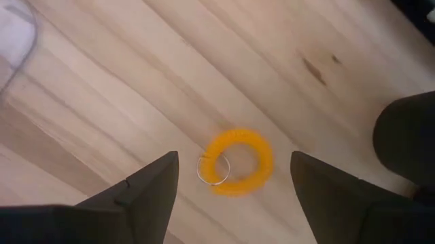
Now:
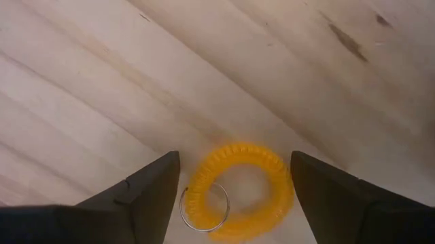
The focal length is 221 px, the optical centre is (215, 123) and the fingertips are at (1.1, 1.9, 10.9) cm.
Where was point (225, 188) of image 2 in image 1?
[227, 158]
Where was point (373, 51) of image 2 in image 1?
[330, 79]
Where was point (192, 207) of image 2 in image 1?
[204, 167]
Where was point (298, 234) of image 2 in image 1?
[274, 195]
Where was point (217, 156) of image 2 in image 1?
[223, 136]
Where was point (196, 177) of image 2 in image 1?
[207, 148]
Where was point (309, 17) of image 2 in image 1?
[289, 52]
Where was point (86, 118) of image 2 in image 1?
[137, 103]
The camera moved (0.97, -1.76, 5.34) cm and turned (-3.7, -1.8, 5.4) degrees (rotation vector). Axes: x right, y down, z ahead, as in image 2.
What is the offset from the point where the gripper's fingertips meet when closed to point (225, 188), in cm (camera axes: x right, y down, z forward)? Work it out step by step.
Match in image 1: (227, 158)
Lens distortion: small
Without the rotation = (227, 158) rotated by (3.7, 1.8, -5.4) degrees = (236, 142)
Shift in y = 142 − 188 = -46 px
Pixels from centre = 142 − 123 = 19 px
Depth = (focal length × move down − pixels from centre × move ahead) ÷ shift = (221 × (-1.76) − 19 × 5.34) ÷ (-46) = (-388.96 − 101.46) ÷ (-46) = -490.42 ÷ (-46) = 10.7 cm
Right of the camera = (x − centre x) × depth ÷ focal length = (225 − 215) × 10.7 ÷ 221 = 0.5 cm
Down from the camera = (y − centre y) × depth ÷ focal length = (188 − 123) × 10.7 ÷ 221 = 3.1 cm
From the fingertips = (right, down, depth) − fingertips = (0.5, 3.1, 10.7) − (1.1, 1.9, 10.9) = (-0.6, 1.2, -0.2) cm
If I closed now, would that point be between the fingertips? maybe
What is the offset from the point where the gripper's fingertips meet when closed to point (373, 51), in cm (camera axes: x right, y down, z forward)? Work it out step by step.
Match in image 1: (330, 79)
Lens distortion: small
Without the rotation = (330, 79) rotated by (3.7, 1.8, -5.4) degrees = (335, 52)
Shift in x = 335 − 373 = -38 px
Pixels from centre = 335 − 215 = 120 px
Depth = (focal length × move right − pixels from centre × move ahead) ÷ shift = (221 × 0.97 − 120 × 5.34) ÷ (-38) = (214.37 − 640.8) ÷ (-38) = -426.43 ÷ (-38) = 11.2 cm
Right of the camera = (x − centre x) × depth ÷ focal length = (373 − 215) × 11.2 ÷ 221 = 8.0 cm
Down from the camera = (y − centre y) × depth ÷ focal length = (51 − 123) × 11.2 ÷ 221 = -3.6 cm
From the fingertips = (right, down, depth) − fingertips = (8.0, -3.6, 11.2) − (1.1, 1.9, 10.9) = (6.9, -5.5, 0.3) cm
If I closed now, would that point be between the fingertips? no
